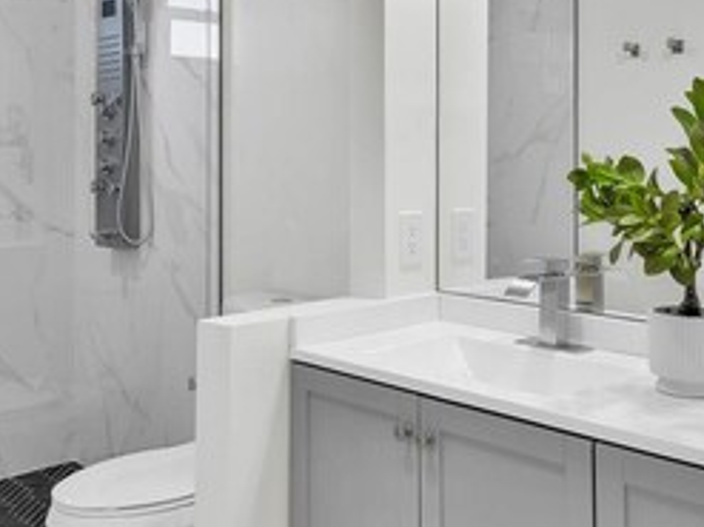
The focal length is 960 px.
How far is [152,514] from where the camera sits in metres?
2.47

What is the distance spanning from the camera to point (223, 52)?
3103 mm

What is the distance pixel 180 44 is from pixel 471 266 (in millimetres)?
1272

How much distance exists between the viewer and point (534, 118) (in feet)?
7.12

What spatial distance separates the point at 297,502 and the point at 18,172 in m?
1.32

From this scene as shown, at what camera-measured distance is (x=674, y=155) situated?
1704mm

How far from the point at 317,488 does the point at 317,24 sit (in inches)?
51.6

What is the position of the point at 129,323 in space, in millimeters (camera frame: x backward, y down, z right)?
(-3076, 178, -703)

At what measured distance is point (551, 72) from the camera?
6.92 ft

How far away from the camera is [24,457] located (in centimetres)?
300

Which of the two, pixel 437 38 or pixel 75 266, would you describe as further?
pixel 75 266

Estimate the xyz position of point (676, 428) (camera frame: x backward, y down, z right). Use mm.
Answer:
(-1487, 242, 489)

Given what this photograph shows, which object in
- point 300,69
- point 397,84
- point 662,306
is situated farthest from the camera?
point 300,69

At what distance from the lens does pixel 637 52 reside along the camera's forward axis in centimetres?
195

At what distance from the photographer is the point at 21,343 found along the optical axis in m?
2.92

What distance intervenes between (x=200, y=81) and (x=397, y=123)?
1.03 meters

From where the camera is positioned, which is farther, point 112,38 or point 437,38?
point 112,38

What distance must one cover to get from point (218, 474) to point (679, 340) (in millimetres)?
995

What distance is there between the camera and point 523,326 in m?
2.20

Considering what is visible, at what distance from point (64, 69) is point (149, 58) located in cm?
28

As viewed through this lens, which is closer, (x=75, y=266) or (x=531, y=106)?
(x=531, y=106)

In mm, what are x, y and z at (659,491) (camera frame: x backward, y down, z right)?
(-1458, 326, 450)

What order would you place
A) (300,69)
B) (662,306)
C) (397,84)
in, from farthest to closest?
(300,69)
(397,84)
(662,306)
